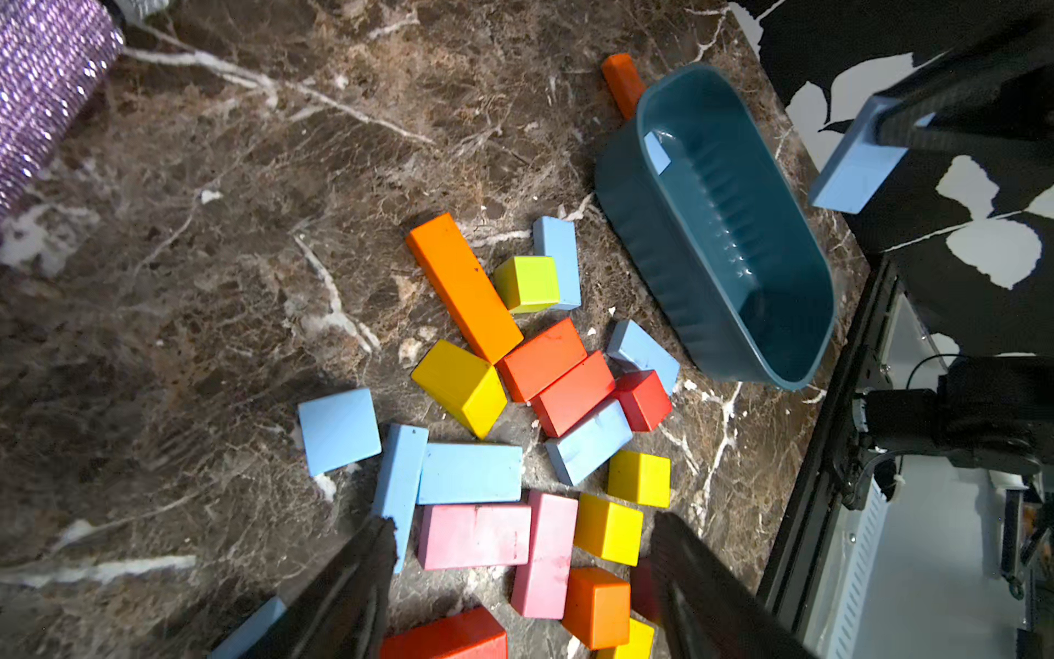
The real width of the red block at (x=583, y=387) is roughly 0.030 metres.
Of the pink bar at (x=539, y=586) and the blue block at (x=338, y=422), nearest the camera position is the blue block.
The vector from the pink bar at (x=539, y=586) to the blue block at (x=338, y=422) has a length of 0.142 metres.
